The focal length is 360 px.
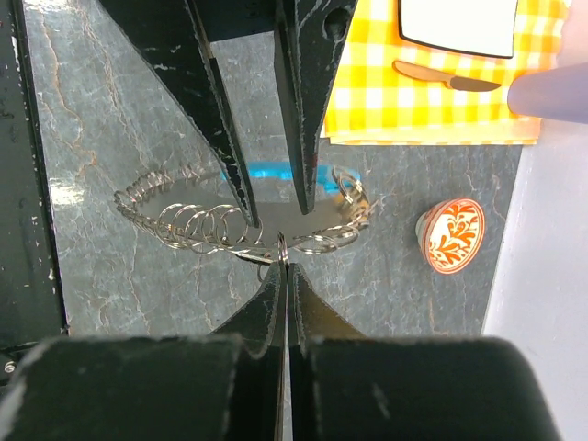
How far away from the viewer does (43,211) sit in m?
0.338

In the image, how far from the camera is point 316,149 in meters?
0.132

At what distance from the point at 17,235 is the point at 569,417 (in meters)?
0.859

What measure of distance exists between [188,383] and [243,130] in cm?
38.8

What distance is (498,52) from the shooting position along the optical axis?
50.6cm

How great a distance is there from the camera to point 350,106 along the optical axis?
1.450ft

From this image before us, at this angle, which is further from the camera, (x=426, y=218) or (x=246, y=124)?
(x=426, y=218)

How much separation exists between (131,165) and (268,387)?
1.173 ft

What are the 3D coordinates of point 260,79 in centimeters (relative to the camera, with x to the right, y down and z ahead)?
(-3.5, -15.5, 39.2)

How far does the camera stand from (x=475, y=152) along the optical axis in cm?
57.2

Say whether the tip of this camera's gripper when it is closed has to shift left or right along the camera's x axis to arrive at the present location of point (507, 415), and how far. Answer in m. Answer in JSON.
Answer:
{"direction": "right", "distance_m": 0.020}

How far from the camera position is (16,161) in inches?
12.47

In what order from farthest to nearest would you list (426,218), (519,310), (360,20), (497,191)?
(519,310), (497,191), (426,218), (360,20)

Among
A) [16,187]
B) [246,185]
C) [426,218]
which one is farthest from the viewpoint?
[426,218]

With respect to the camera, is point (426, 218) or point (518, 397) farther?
point (426, 218)

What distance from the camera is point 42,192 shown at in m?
0.333

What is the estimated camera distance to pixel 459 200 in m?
0.507

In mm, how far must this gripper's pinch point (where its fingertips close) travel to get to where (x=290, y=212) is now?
38

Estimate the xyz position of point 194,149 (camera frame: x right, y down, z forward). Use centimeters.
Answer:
(-10.5, -7.7, 38.3)

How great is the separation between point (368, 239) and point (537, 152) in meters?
0.371

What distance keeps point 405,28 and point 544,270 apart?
495mm

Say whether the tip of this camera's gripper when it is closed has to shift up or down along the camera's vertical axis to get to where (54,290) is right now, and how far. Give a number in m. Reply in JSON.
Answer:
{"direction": "down", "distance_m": 0.050}

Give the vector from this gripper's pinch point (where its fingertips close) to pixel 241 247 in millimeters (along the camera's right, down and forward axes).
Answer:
(-22, -9, 17)

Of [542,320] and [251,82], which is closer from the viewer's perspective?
[251,82]

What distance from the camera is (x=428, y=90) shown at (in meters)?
0.492

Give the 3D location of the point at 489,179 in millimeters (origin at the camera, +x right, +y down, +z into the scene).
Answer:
(334, -71, 605)

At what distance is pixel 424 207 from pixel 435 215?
2.37 inches
